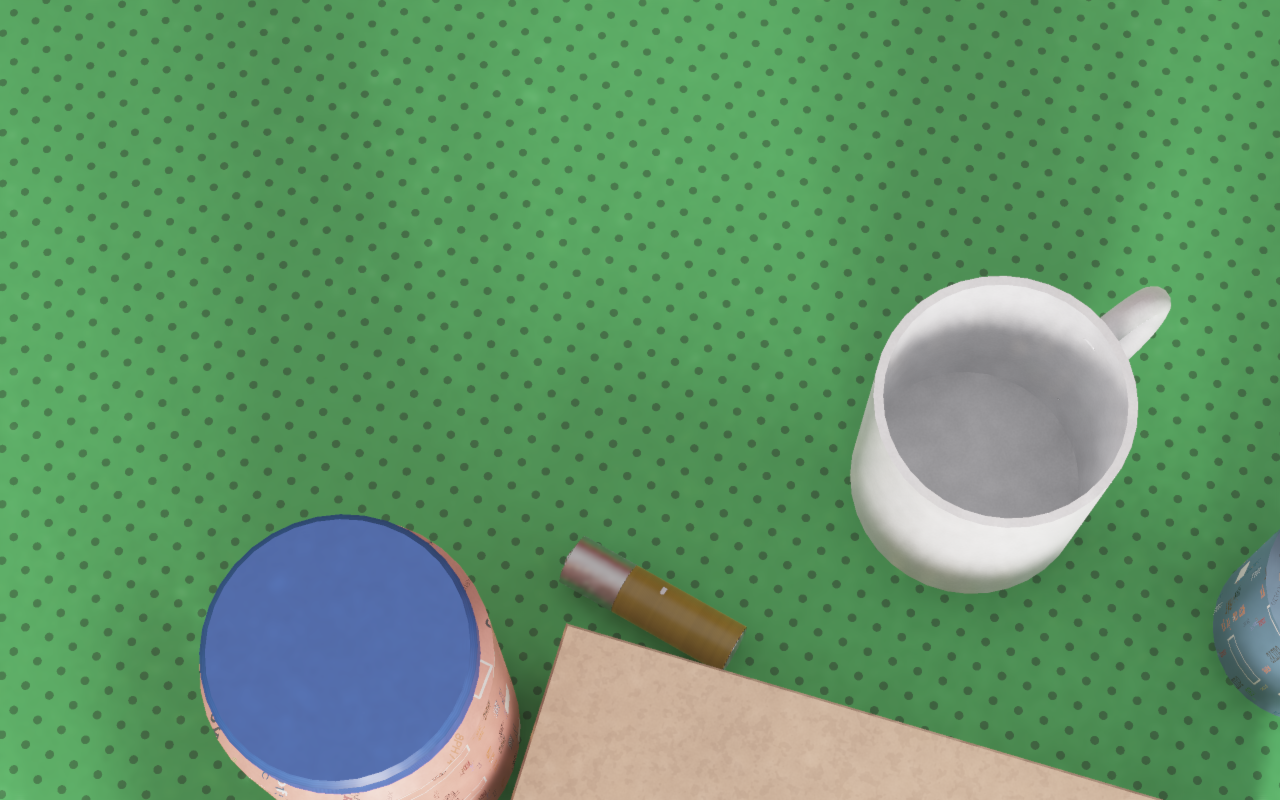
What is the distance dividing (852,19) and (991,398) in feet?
0.519

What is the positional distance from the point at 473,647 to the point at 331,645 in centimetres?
4.0

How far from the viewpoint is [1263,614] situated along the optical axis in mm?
725

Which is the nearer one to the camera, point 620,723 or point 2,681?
point 620,723

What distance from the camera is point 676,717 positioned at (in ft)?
2.360

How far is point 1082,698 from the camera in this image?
787 millimetres

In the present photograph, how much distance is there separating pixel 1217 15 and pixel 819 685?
0.981 ft

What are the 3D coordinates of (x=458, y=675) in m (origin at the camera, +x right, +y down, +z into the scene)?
(-0.051, 0.077, 0.639)

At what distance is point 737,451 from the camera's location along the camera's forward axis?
2.673 ft

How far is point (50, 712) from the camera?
78.9 cm

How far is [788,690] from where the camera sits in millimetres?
722

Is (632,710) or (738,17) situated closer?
(632,710)

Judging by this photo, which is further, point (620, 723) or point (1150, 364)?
point (1150, 364)

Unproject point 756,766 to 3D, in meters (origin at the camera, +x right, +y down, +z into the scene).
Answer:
(0.036, 0.115, 0.714)

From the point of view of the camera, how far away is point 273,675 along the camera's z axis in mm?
640

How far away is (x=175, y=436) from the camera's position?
0.819 meters

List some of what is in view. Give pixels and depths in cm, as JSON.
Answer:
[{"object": "battery", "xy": [652, 603], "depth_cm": 78.0}, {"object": "mug", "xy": [996, 428], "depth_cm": 81.2}]

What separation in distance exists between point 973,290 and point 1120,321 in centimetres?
5.0
